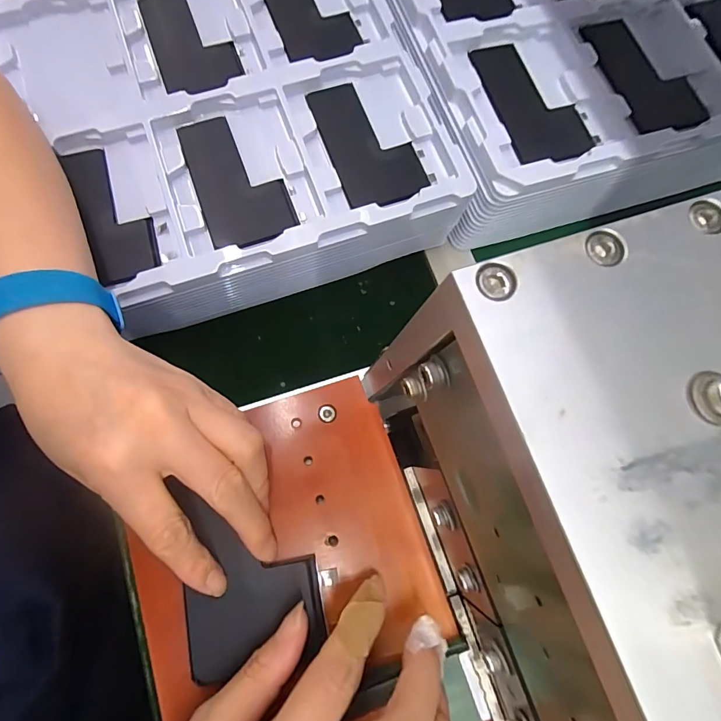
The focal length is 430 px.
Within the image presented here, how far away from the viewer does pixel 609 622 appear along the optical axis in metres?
0.10

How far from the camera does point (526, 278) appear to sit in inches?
4.26

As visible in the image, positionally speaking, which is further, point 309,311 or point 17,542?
point 309,311

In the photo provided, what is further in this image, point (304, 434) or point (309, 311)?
point (309, 311)

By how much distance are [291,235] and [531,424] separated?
0.23 m

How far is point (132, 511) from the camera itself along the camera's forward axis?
0.16 metres

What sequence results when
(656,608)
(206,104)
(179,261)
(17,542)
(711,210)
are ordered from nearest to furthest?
(656,608), (711,210), (17,542), (179,261), (206,104)

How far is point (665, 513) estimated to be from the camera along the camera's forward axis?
0.332 feet

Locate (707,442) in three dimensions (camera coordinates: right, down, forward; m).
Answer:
(0.075, 0.018, 0.106)

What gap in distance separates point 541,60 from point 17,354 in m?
0.41

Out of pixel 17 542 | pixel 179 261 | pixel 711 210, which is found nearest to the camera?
pixel 711 210

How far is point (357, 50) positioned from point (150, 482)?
336mm

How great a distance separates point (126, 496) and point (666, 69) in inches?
19.03

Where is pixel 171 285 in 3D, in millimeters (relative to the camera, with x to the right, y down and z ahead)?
(-126, -50, 267)

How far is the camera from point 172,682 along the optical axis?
0.19m

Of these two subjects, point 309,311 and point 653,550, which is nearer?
point 653,550

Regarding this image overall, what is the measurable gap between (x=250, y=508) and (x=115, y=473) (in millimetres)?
60

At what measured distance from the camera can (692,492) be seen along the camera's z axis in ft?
0.34

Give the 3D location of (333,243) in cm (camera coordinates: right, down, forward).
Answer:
(-2.1, -8.2, 29.6)

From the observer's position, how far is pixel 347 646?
18.0cm

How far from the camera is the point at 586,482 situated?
0.329 ft

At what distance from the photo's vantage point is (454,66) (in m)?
0.33

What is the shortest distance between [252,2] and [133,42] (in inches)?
3.97
